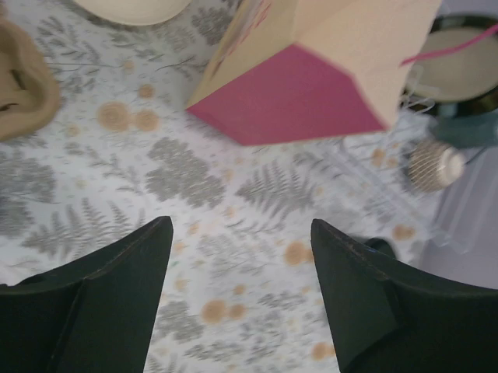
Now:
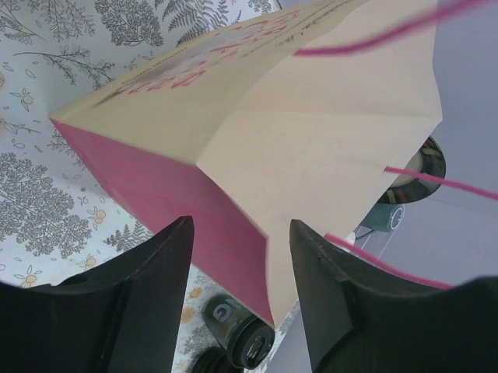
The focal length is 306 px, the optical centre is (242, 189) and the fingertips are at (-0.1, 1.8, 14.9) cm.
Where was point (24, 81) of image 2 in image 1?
[164, 87]
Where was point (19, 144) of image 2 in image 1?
[169, 129]
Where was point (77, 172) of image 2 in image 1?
[206, 142]
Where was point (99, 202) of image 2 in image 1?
[226, 163]
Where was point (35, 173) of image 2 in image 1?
[182, 148]
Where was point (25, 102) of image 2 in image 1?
[167, 101]
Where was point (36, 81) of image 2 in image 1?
[170, 84]
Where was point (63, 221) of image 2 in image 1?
[205, 181]
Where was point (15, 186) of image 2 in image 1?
[172, 159]
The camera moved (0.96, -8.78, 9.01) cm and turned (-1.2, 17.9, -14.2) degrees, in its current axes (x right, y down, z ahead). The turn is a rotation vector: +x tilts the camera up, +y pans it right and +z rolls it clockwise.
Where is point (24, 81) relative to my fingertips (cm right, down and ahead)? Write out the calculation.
Same point in image 1: (164, 87)
Lens distortion: small
Without the rotation = (164, 87) rotated by (1.2, -17.9, 14.2) degrees = (84, 35)
Disparity in x = 84 - 24 = 60 px
Pixels from centre = 84 - 242 = -158 px
Depth = (focal length * move right - pixels from centre * move ahead) / disparity = (306 * 0.96 - (-158) * 9.01) / 60 = (293.76 - (-1423.58)) / 60 = 1717.34 / 60 = 28.6 cm
Right of the camera ~ -20.8 cm
Down from the camera ~ -10.2 cm
From the fingertips = (right, down, depth) - fingertips = (-20.8, -10.2, 28.6) - (-0.1, 1.8, 14.9) = (-20.7, -12.0, 13.7) cm
Between the fingers? no
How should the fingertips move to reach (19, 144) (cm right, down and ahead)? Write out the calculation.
Same point in image 1: (169, 129)
Lens distortion: small
Without the rotation = (169, 129) rotated by (1.2, -17.9, 14.2) degrees = (78, 83)
Disparity in y = 83 - 144 = -61 px
Pixels from centre = 83 - 189 = -106 px
Depth = (focal length * move down - pixels from centre * move ahead) / disparity = (306 * (-8.78) - (-106) * 9.01) / (-61) = (-2686.68 - (-955.06)) / (-61) = -1731.62 / (-61) = 28.4 cm
Right of the camera ~ -21.1 cm
Down from the camera ~ -4.3 cm
From the fingertips = (right, down, depth) - fingertips = (-21.1, -4.3, 28.4) - (-0.1, 1.8, 14.9) = (-21.0, -6.1, 13.5) cm
Between the fingers? no
